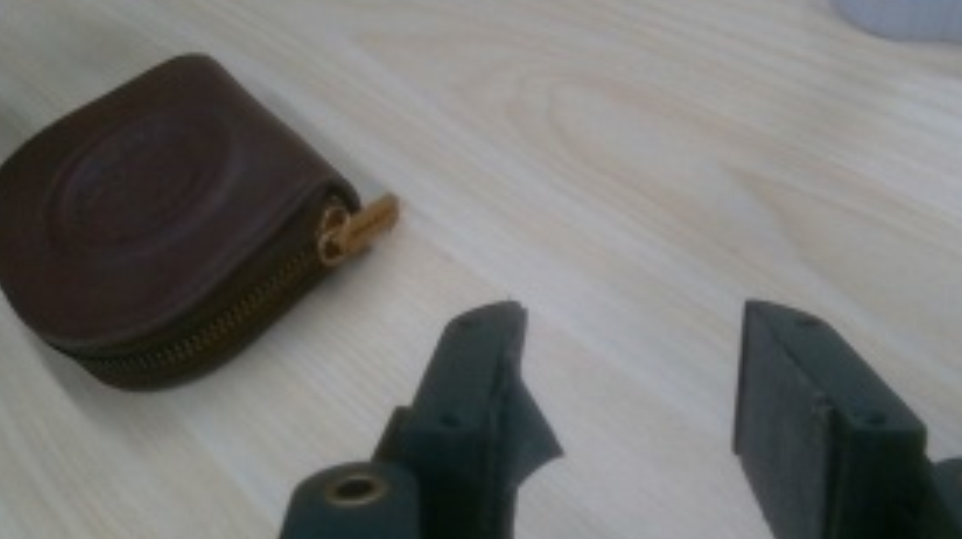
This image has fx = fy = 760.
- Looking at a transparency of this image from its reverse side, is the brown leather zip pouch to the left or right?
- Right
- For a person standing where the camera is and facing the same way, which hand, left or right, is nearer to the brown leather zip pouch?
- Left
